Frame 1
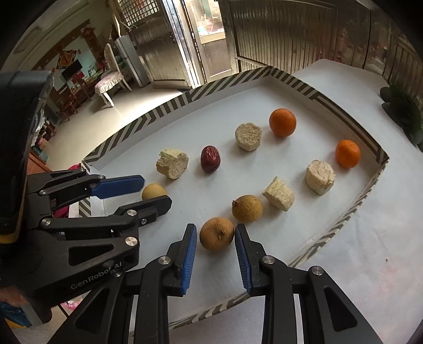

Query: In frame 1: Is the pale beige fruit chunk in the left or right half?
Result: right
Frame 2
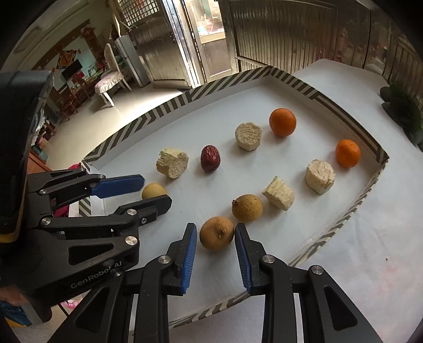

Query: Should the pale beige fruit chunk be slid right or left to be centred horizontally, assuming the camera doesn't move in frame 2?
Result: left
